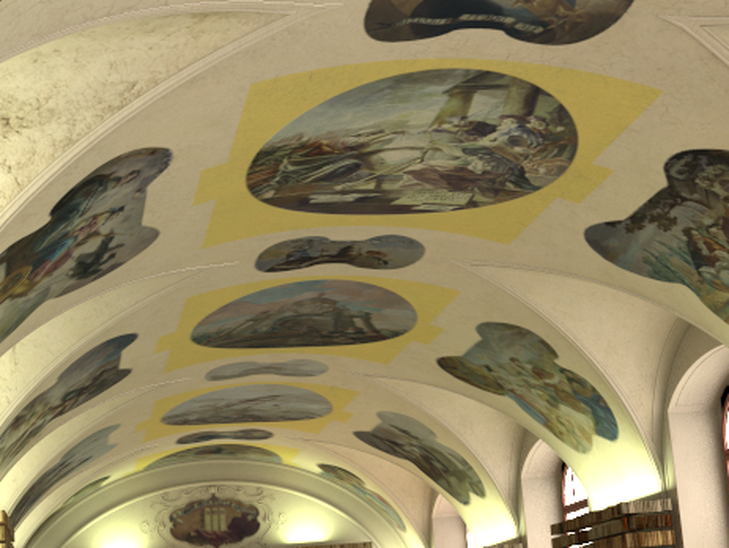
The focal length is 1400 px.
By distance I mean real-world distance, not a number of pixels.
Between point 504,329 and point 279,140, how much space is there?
8.48 metres

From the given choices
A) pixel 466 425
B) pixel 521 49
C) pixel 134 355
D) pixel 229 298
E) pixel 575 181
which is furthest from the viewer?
pixel 466 425

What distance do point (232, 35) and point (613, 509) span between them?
42.4 feet

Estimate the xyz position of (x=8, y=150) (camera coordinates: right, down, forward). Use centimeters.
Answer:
(-311, -107, 1259)

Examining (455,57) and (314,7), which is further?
(455,57)

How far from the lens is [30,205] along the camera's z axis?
13128mm

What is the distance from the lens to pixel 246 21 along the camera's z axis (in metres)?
12.2

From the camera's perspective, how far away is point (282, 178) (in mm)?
16624

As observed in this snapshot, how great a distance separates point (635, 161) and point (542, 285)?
514 centimetres

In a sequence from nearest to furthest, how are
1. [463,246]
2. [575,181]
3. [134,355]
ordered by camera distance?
[575,181], [463,246], [134,355]

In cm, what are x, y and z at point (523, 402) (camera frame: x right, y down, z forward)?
(292, 235, 2544)

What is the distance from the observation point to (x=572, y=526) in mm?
24244

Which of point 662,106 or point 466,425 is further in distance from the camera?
point 466,425

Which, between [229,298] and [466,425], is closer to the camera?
[229,298]

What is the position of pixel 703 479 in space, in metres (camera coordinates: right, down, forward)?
(5.53, 3.34, 22.34)

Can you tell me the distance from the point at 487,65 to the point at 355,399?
16.5 m

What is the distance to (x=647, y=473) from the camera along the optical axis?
22969 millimetres

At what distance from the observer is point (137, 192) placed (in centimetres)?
1504

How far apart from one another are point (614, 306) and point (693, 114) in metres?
7.07

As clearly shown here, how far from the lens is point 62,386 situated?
21951 mm

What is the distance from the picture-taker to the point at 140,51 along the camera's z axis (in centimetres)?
1213

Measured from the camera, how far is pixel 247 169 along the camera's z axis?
1591 cm

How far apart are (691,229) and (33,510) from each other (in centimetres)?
2271
